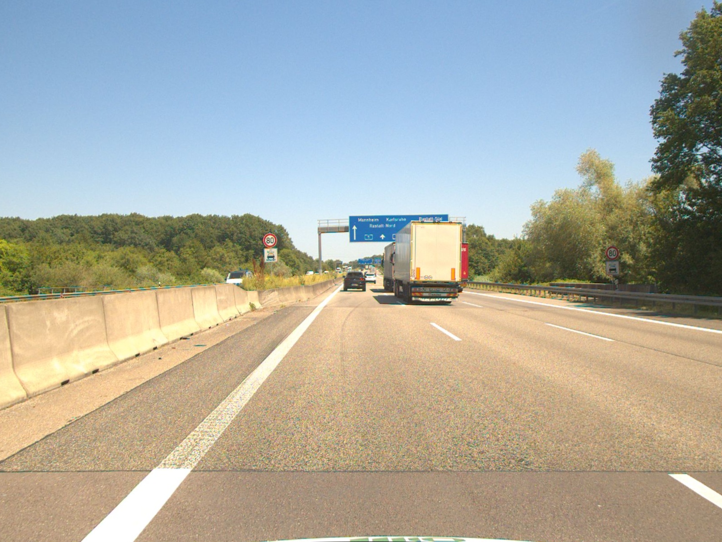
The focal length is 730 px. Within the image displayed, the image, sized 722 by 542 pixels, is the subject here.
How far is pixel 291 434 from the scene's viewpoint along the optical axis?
7.02 m

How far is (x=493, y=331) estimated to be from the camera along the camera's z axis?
20.0 metres

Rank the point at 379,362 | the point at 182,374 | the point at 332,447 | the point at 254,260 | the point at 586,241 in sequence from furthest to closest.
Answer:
1. the point at 586,241
2. the point at 254,260
3. the point at 379,362
4. the point at 182,374
5. the point at 332,447

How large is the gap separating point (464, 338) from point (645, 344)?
4.09 metres

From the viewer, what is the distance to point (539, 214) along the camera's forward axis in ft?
222

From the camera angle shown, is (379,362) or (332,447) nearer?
(332,447)

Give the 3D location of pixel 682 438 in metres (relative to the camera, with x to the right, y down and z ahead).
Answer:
(3.07, 1.52, 6.91)

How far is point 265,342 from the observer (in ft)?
54.2

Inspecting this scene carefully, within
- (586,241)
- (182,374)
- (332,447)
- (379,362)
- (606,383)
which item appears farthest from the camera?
(586,241)

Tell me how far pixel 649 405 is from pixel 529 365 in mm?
3974

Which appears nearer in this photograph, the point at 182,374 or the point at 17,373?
the point at 17,373

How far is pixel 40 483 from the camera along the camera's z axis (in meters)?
5.38

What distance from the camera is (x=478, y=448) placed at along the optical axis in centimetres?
649

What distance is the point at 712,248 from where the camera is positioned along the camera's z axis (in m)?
36.8

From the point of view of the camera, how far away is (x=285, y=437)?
272 inches

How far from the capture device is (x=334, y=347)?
1554 centimetres

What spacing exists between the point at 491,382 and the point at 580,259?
5489cm

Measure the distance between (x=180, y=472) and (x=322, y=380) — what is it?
5.06 m

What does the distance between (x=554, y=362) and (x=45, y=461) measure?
9.24 meters

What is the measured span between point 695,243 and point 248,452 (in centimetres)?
3617

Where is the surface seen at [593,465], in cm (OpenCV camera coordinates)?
(190, 151, 593)

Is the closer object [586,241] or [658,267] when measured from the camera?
[658,267]

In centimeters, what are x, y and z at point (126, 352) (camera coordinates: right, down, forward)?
(-425, 139, 1323)
